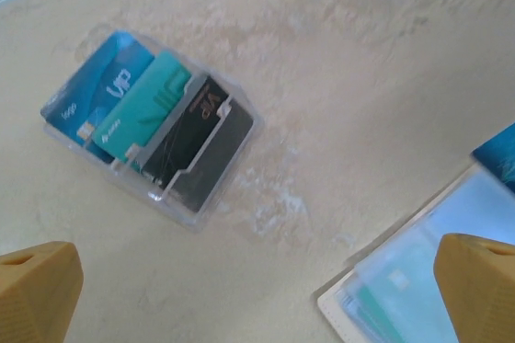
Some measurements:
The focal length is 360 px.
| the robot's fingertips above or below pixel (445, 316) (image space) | Above. |
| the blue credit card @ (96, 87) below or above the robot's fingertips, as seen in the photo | Above. |
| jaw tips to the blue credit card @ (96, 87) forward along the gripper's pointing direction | 7 in. |
